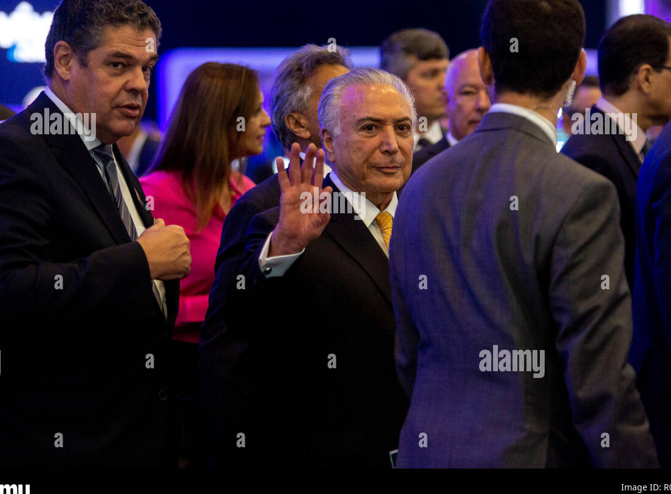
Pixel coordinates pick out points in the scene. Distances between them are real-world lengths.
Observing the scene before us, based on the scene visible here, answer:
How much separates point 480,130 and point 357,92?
0.65 m

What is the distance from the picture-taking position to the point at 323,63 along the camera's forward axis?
111 inches

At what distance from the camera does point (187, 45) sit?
6.52m

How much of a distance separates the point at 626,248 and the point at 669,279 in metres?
0.73

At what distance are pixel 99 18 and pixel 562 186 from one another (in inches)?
46.6

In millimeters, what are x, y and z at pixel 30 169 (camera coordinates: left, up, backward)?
(673, 170, -1866)

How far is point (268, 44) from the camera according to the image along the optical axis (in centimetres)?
669

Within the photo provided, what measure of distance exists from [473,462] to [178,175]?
5.99 ft

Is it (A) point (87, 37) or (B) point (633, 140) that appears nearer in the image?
(A) point (87, 37)

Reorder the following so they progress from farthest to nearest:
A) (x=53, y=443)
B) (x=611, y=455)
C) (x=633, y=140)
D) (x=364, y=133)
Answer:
(x=633, y=140) → (x=364, y=133) → (x=53, y=443) → (x=611, y=455)

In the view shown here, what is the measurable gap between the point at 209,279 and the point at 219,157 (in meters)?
0.45

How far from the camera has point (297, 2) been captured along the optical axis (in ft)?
22.0

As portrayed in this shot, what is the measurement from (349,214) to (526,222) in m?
0.72

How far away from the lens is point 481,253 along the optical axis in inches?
63.4

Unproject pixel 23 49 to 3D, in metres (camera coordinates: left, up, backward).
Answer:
(2.04, 1.29, -5.52)

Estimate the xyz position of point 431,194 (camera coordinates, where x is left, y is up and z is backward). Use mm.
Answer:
(-193, 105, -1708)

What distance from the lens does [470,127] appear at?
4.15 meters

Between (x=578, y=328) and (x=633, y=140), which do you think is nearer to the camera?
(x=578, y=328)

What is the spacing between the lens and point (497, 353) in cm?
160

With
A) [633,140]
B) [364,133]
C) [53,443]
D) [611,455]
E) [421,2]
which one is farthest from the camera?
[421,2]

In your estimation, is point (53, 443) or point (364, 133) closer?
point (53, 443)

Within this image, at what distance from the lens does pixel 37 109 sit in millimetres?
2008

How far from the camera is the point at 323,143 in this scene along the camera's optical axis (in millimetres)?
2380
